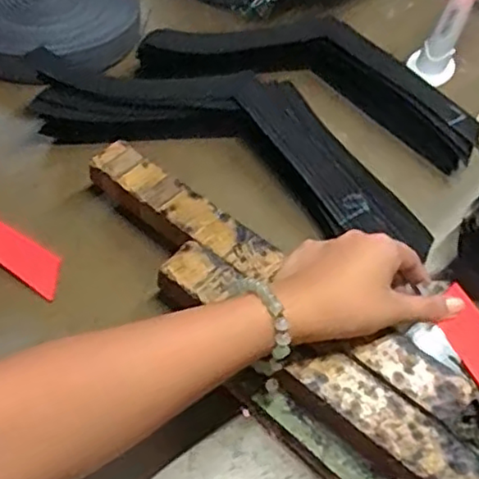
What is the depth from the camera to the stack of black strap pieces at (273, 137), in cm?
55.0
